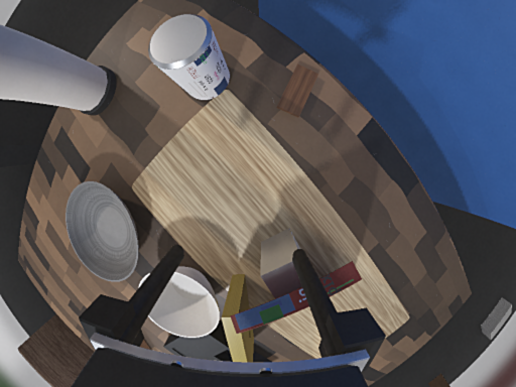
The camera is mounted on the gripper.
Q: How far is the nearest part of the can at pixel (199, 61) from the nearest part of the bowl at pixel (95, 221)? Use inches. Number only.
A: 6.9
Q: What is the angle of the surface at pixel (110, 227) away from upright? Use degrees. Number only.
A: 90
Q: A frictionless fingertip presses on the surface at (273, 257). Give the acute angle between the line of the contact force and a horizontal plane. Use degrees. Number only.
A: 0
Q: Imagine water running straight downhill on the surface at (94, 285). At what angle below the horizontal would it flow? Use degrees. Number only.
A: 0
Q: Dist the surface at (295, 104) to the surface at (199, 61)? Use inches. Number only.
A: 5.7
